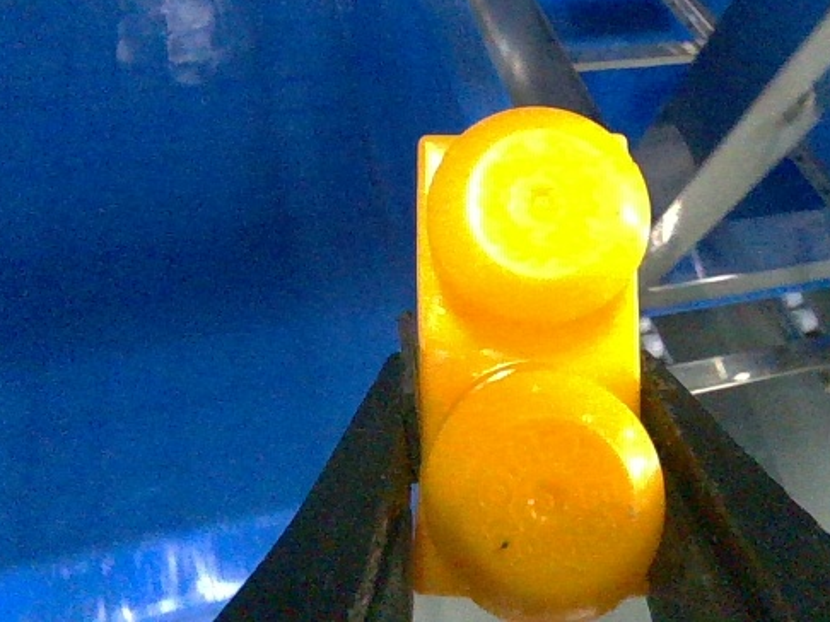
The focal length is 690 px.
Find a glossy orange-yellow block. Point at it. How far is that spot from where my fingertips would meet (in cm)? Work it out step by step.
Where the fingertips would meet: pixel (519, 382), depth ≈ 10.0 cm
Glossy orange-yellow block: pixel (538, 523), depth ≈ 7.2 cm
Forward = object depth - fingertip depth = 7.2 - 10.0 = -2.8 cm
Right of the fingertips ≈ 0.0 cm
Down from the fingertips ≈ 0.9 cm
Straight-line distance = √(forward² + right² + down²) = √((-2.8)² + 0.0² + 0.9²) = 2.9 cm
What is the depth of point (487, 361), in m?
0.085
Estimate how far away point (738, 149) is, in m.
0.264
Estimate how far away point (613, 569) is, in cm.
7.2
